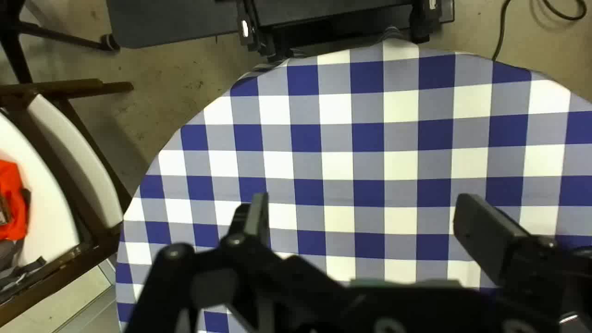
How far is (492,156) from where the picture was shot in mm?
445

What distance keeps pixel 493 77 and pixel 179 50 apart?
1126 millimetres

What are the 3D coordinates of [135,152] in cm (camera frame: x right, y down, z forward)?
(-66.8, -6.4, 140.0)

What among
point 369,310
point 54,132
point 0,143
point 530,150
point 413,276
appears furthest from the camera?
point 54,132

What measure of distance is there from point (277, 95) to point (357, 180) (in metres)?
0.168

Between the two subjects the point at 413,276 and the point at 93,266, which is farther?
the point at 93,266

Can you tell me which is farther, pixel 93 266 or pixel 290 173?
pixel 93 266

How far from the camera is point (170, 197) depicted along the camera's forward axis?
55.9 cm

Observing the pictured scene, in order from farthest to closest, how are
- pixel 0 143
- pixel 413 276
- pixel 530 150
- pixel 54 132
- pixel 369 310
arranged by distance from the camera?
pixel 54 132
pixel 0 143
pixel 413 276
pixel 530 150
pixel 369 310

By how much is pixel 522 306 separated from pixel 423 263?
451mm

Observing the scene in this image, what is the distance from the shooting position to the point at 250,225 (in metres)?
0.127

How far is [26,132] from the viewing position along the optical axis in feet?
2.977

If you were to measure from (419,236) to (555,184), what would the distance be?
182mm

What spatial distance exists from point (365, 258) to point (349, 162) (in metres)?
0.151

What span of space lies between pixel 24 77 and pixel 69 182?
647 millimetres

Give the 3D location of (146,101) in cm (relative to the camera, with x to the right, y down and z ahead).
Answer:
(-59.4, -26.2, 133.3)

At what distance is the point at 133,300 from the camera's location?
2.045ft

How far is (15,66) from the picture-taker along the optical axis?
4.107 feet

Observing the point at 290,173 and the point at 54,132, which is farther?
the point at 54,132

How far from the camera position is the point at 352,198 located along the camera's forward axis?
0.497 metres

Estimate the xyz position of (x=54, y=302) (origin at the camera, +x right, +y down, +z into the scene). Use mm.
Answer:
(-789, 437, 1103)

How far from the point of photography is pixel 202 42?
48.57 inches

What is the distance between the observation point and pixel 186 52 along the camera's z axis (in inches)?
49.37
